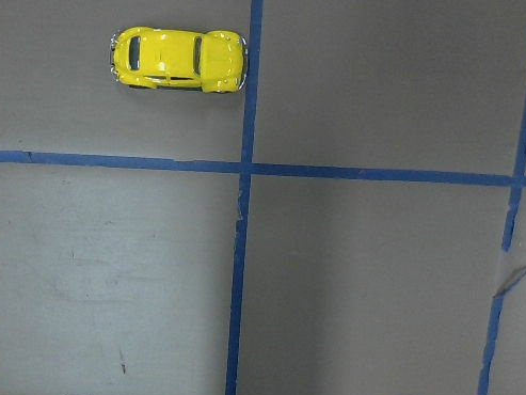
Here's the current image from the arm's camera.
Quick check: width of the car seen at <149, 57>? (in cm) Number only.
4.4
